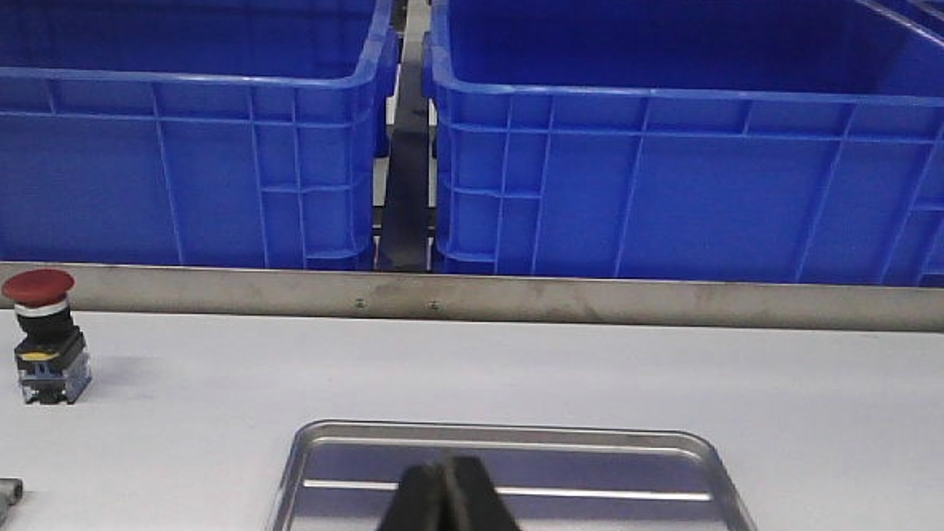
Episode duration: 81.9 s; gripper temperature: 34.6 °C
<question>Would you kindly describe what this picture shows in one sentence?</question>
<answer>A white work surface holds a red-topped push button and a silver metal tray, with large blue plastic crates behind a metal rail and the dark tips of a gripper at the bottom edge.</answer>
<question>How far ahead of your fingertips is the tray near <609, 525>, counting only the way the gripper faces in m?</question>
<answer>0.234 meters</answer>
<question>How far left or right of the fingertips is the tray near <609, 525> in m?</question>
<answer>0.086 meters to the right</answer>
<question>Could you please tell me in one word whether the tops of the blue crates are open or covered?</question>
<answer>Open</answer>
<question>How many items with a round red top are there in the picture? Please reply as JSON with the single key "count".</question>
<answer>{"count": 1}</answer>
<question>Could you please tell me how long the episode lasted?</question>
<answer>The episode lasted 81.9 s.</answer>
